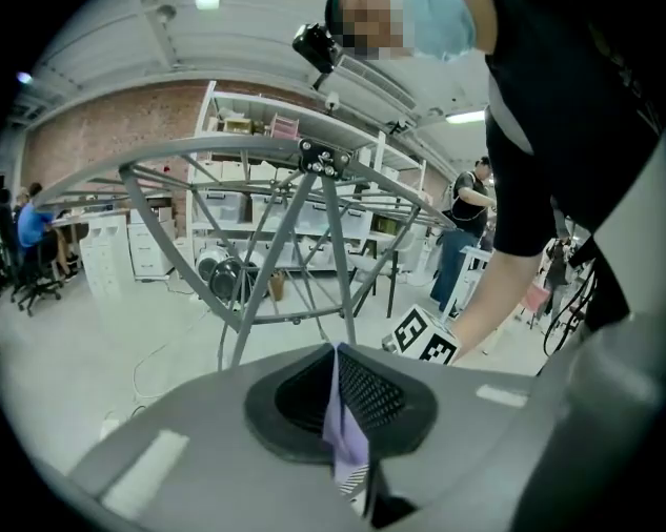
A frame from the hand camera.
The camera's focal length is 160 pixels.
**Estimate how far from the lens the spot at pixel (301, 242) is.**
The camera is 169.8 cm from the spot at pixel (301, 242).

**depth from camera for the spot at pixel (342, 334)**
About 110.2 cm from the camera.

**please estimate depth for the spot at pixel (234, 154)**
Close to 147.0 cm.

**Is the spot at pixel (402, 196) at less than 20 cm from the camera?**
no

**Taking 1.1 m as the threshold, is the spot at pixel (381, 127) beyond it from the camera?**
yes

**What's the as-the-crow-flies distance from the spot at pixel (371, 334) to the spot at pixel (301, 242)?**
About 115.7 cm.

